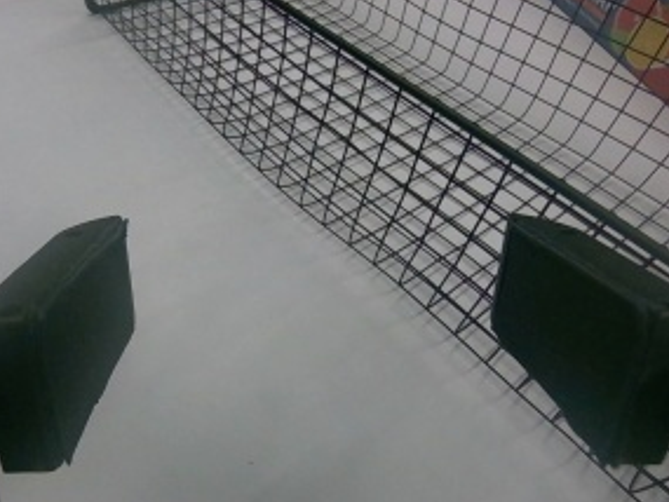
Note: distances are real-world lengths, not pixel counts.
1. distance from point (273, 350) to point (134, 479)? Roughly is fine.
2 inches.
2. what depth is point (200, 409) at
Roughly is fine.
6 inches.
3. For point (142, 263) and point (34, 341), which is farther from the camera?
Point (142, 263).
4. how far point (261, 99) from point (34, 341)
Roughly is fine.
9 inches.
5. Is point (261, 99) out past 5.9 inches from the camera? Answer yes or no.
Yes.
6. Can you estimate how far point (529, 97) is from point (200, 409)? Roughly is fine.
10 inches.
